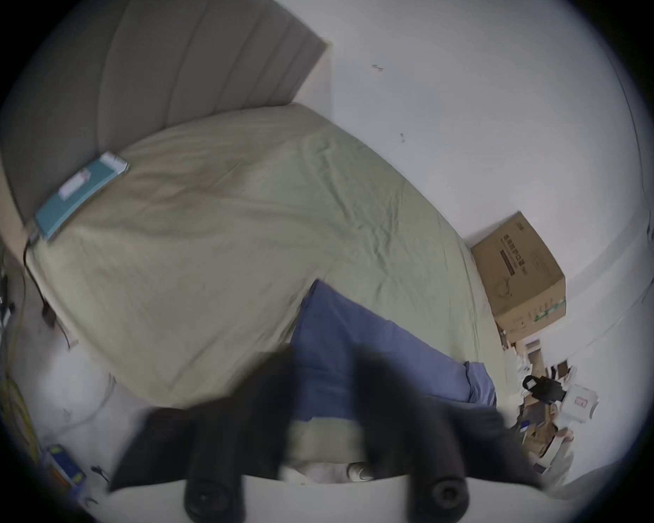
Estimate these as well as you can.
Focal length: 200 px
1. When you look at this picture and think about how far things are from the camera, which would you say is nearer, the surface at (338, 166) or the surface at (440, 213)?
the surface at (338, 166)
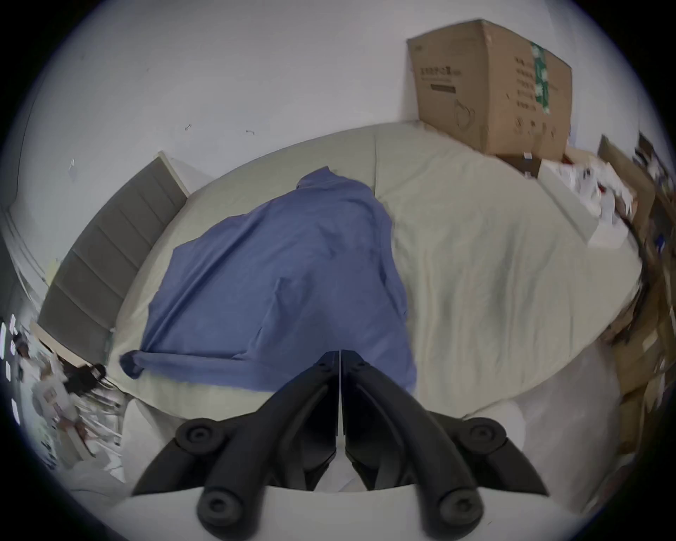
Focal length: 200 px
2. When you look at this picture and think about how far things are from the camera, which would you say is nearer, the surface at (244, 279) or the surface at (324, 176)?
the surface at (244, 279)
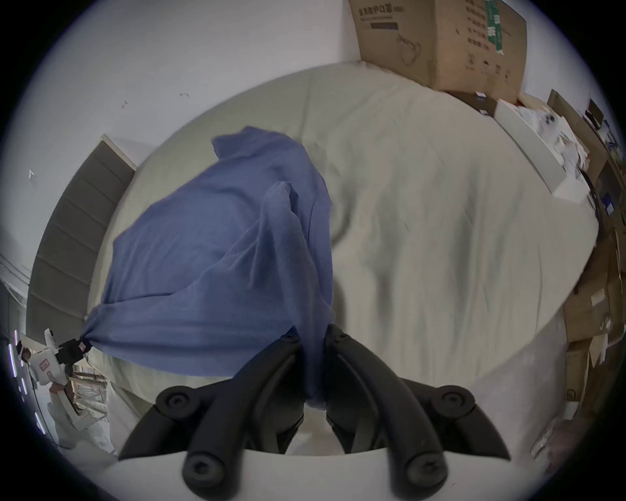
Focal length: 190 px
3. When you look at this picture and think about how far things are from the camera, which would you say is nearer, the surface at (445, 143) or the surface at (281, 119)?
the surface at (445, 143)
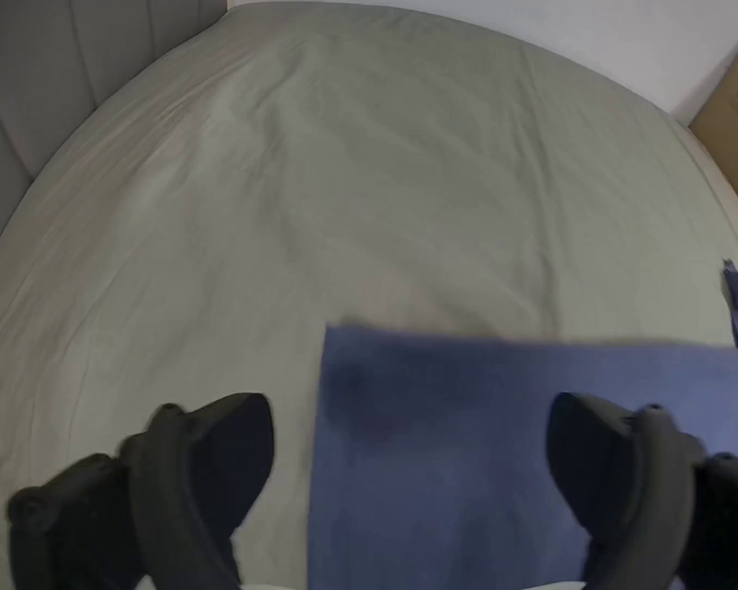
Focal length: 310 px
4. When you look at this picture and think about how far things are from the camera, which would you say is nearer, the surface at (364, 503) or the surface at (617, 86)?
the surface at (364, 503)
